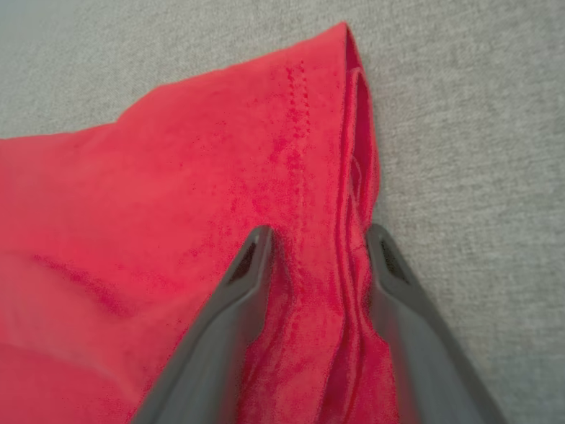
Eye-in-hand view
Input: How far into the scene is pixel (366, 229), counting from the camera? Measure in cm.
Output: 9.7 cm
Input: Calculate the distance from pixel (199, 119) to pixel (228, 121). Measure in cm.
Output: 1.2 cm
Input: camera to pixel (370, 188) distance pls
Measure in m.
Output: 0.099 m
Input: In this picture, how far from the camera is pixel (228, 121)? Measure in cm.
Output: 11.9 cm
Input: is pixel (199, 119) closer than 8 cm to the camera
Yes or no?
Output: No
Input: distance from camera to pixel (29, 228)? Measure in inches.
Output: 6.2 in
